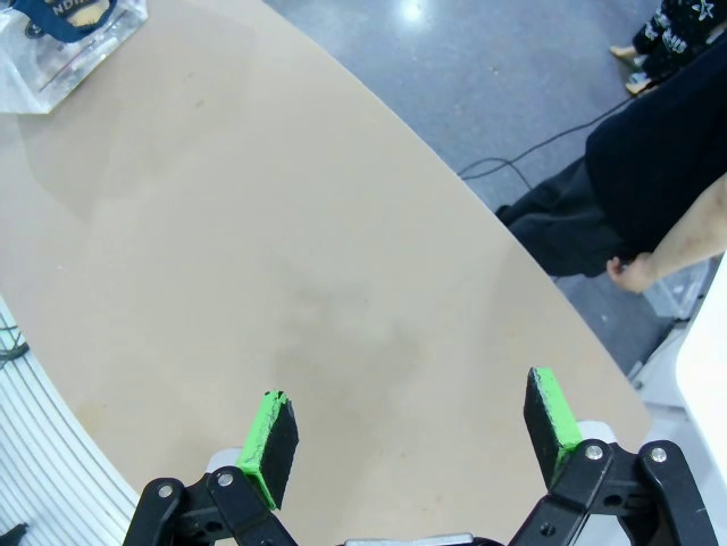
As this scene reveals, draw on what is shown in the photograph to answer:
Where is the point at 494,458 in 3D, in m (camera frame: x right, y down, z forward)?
(0.171, 0.232, 0.487)

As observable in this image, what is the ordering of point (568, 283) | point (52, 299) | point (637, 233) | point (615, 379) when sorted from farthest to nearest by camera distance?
point (568, 283) → point (637, 233) → point (615, 379) → point (52, 299)

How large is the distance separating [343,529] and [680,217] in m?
0.672

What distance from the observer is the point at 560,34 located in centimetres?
173.6

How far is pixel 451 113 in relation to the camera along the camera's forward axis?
157.9cm

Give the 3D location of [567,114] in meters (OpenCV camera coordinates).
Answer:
(0.960, -0.792, 1.668)

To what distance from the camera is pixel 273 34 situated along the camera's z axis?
1.738ft

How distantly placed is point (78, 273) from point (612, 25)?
280.0 cm

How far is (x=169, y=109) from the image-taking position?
1.620 feet

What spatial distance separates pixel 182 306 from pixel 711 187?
2.450ft

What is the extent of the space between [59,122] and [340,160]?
0.445 metres

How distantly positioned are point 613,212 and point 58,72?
98.5cm

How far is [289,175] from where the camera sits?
0.503 meters

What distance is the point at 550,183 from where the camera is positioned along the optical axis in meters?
1.002

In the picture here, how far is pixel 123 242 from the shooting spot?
0.463 metres

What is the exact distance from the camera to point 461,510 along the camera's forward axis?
472mm

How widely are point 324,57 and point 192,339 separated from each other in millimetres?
428

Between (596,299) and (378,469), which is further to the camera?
(596,299)

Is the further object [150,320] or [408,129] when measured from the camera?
[408,129]

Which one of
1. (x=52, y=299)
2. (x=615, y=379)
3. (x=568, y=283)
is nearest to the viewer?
(x=52, y=299)

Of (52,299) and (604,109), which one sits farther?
(604,109)

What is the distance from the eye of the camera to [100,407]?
1.412ft

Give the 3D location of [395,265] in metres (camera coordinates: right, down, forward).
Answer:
(0.039, -0.020, 0.506)
